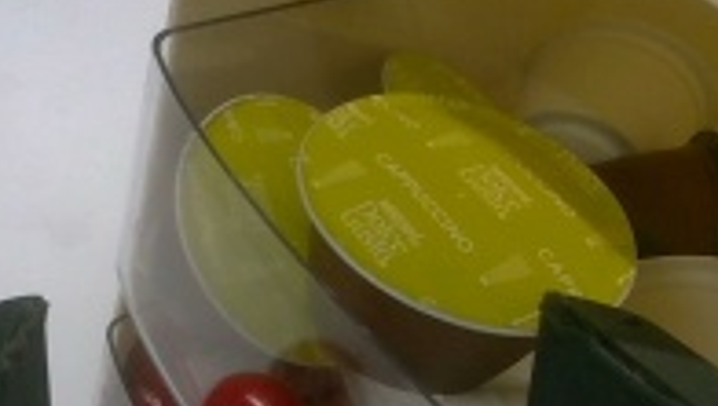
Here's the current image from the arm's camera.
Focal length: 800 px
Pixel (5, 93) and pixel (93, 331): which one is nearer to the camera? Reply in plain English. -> Between pixel (5, 93) and pixel (93, 331), the one more in the foreground is pixel (93, 331).
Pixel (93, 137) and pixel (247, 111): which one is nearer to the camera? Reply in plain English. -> Between pixel (93, 137) and pixel (247, 111), the one more in the foreground is pixel (247, 111).
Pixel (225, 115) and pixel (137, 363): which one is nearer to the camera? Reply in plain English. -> Between pixel (225, 115) and pixel (137, 363), the one more in the foreground is pixel (225, 115).
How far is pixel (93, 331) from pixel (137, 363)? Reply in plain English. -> Taking depth into account, pixel (93, 331) and pixel (137, 363) are 12 cm apart.
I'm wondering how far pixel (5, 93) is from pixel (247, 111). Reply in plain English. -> Pixel (247, 111) and pixel (5, 93) are 25 cm apart.
